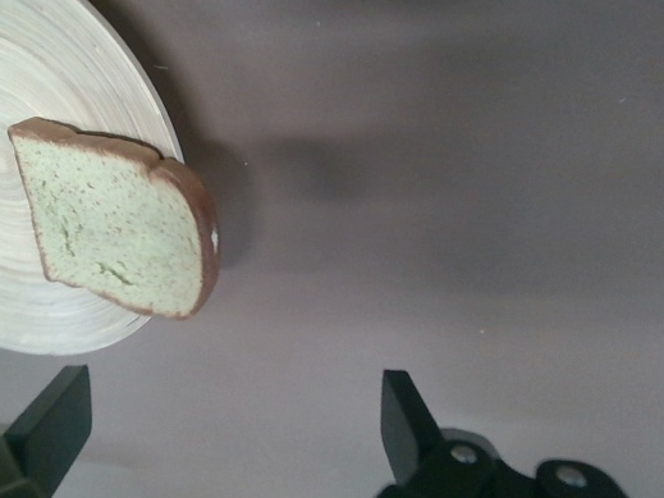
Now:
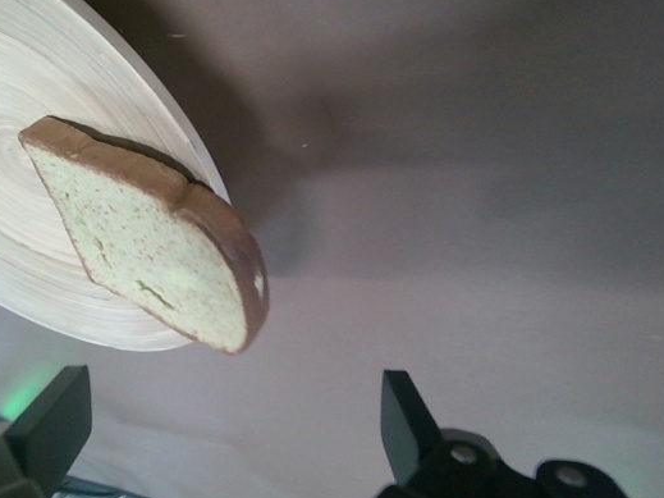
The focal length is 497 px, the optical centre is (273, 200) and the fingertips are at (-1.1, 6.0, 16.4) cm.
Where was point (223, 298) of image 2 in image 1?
[184, 253]
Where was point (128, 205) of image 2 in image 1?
[107, 177]
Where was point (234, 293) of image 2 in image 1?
[195, 245]
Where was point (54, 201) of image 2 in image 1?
[26, 195]
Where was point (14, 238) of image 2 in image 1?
out of view
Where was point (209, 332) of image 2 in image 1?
[164, 299]
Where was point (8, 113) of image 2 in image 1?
out of view
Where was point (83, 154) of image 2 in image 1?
[70, 139]
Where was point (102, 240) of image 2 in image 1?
[71, 225]
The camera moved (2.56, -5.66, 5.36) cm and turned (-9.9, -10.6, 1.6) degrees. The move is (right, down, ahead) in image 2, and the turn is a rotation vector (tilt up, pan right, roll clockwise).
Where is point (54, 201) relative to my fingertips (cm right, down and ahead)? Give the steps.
Same point in image 1: (26, 195)
Lens distortion: small
Corrected for the turn = (26, 195) rotated by (9.9, 10.6, -1.6) degrees = (128, 117)
Shift in y = 117 - 201 = -84 px
Pixels from centre = 117 - 200 = -83 px
Depth = (focal length * move down - pixels from centre * move ahead) / shift = (497 * (-5.66) - (-83) * 5.36) / (-84) = (-2813.02 - (-444.88)) / (-84) = -2368.14 / (-84) = 28.2 cm
Right of the camera = (x - centre x) * depth / focal length = (54 - 273) * 28.2 / 497 = -12.4 cm
Down from the camera = (y - centre y) * depth / focal length = (201 - 200) * 28.2 / 497 = 0.1 cm
From the fingertips = (right, down, depth) - fingertips = (-12.4, 0.1, 28.2) - (-1.1, 6.0, 16.4) = (-11.3, -5.9, 11.8) cm
Would closing now pinch that exact spot? no
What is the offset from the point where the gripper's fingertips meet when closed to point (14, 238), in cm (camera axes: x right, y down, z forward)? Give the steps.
Same point in image 1: out of view, so can't triangulate
Estimated depth: about 35.8 cm
Right of the camera: about -18.8 cm
Down from the camera: about 2.8 cm
From the fingertips = (right, down, depth) - fingertips = (-18.8, 2.8, 35.8) - (-1.1, 6.0, 16.4) = (-17.7, -3.2, 19.4) cm
Would closing now pinch that exact spot? no
